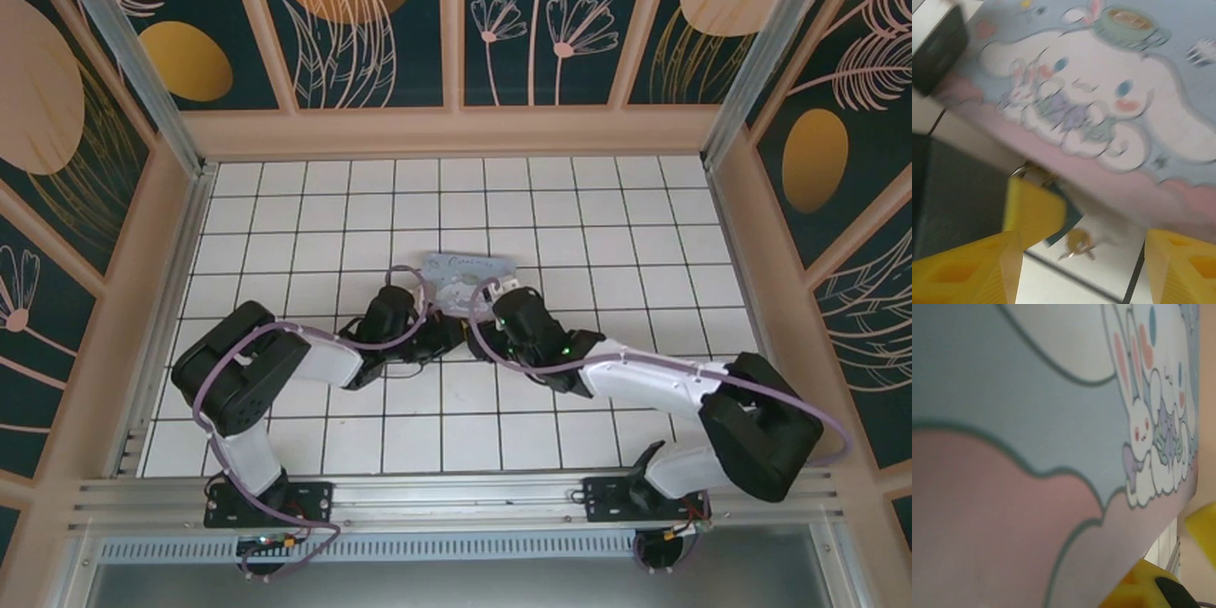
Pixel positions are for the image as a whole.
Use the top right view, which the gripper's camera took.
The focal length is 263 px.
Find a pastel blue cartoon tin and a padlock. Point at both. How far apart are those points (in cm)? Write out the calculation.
Pastel blue cartoon tin: at (1209, 59), depth ≈ 11.5 cm
Padlock: at (1076, 241), depth ≈ 17.3 cm
Difference across the image ≈ 11.7 cm
Depth difference = 17.3 - 11.5 = 5.8 cm
Distance = √(difference across the image² + depth difference²) = √(11.7² + 5.8²) = 13.1 cm
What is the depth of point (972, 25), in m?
0.155
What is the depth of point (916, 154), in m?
0.100
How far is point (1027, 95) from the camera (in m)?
0.130
